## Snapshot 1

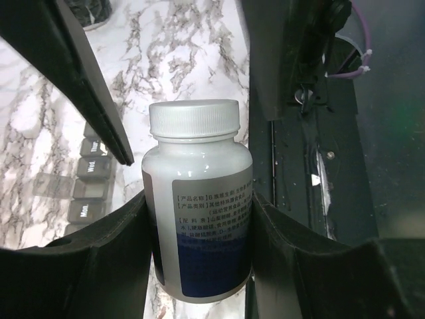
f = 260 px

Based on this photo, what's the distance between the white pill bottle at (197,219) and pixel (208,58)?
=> 38.2 centimeters
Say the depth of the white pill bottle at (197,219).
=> 10.1 centimeters
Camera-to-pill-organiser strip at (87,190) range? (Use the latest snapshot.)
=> 31.8 centimeters
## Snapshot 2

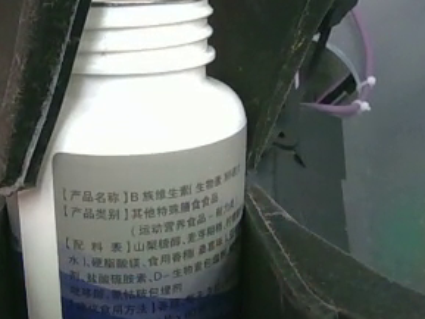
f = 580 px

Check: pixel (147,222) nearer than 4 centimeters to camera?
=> no
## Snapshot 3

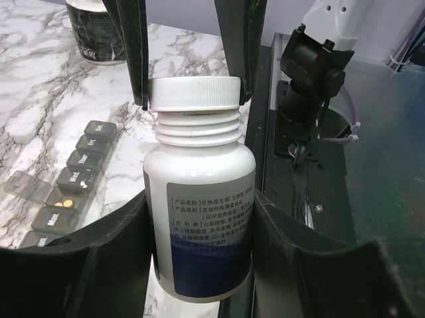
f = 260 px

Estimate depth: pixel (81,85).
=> 45.6 centimeters
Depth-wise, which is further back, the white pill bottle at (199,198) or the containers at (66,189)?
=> the containers
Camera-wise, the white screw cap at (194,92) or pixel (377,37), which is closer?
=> the white screw cap at (194,92)
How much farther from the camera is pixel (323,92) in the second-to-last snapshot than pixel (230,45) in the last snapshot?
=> 42.1 centimeters
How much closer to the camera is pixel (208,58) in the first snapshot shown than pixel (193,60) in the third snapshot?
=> 11.7 centimeters
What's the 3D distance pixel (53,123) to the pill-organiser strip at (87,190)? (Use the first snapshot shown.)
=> 13.7 centimeters
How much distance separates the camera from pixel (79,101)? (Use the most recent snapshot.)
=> 42.9 centimeters
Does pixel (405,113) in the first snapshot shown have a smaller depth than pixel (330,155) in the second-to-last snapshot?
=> yes
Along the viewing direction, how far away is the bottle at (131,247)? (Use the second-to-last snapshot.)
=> 10.4 centimeters
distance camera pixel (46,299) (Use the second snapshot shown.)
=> 11.1 centimeters
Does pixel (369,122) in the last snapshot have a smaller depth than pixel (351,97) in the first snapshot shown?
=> no
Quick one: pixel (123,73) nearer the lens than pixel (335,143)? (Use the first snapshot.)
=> no
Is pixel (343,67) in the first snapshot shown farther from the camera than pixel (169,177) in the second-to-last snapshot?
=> yes
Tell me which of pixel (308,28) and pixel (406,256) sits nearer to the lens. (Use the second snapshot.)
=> pixel (308,28)
